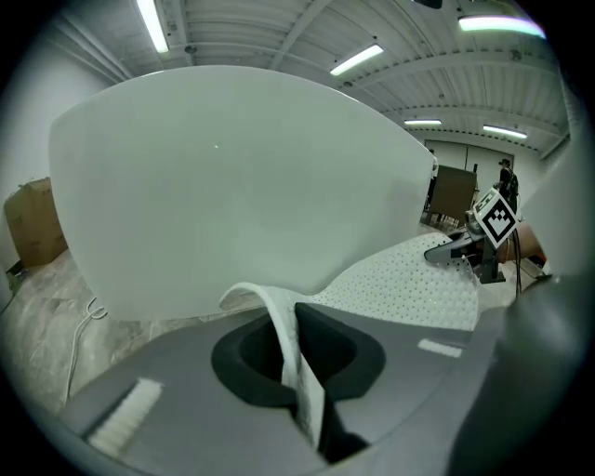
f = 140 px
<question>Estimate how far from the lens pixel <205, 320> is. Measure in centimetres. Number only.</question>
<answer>34.5</answer>
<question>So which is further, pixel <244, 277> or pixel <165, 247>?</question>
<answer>pixel <244, 277></answer>
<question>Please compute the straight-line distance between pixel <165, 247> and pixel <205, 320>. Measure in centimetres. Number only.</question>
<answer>24.9</answer>
